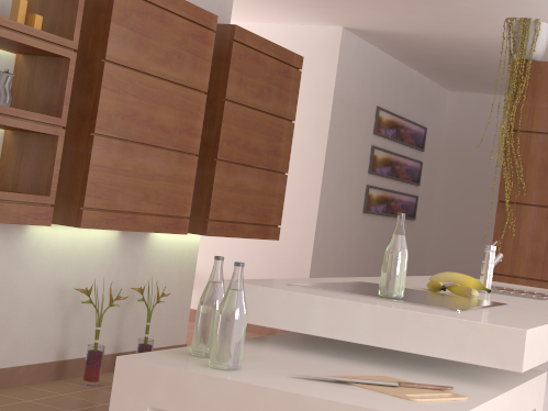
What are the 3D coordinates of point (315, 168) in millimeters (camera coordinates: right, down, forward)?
(332, -292, 7714)

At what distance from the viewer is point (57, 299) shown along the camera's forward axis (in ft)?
16.5

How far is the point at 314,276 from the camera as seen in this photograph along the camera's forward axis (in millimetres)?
7770

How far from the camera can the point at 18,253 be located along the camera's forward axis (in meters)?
4.74

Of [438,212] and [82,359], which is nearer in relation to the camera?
[82,359]

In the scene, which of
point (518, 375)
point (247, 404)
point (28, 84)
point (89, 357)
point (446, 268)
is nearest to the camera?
point (247, 404)

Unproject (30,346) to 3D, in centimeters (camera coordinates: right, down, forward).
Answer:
(-117, 68, 490)

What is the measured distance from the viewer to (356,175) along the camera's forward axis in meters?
8.29

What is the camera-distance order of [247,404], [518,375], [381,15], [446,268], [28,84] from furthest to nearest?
[446,268], [381,15], [28,84], [518,375], [247,404]

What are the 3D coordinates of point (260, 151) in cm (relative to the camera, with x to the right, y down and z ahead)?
(-8, -33, 595)

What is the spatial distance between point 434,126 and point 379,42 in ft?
7.03

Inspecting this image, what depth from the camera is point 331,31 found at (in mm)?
7726

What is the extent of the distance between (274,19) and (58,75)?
3681 millimetres

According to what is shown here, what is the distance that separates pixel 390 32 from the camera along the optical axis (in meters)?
7.61

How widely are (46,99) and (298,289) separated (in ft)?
7.16

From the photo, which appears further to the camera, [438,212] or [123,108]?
[438,212]

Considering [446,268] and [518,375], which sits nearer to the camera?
[518,375]

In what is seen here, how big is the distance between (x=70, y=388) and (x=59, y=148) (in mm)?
1294

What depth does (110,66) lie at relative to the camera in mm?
4567

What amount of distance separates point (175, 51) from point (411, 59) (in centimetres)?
415

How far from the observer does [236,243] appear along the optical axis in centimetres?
799

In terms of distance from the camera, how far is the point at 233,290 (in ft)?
6.99

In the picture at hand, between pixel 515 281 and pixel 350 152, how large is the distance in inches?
122
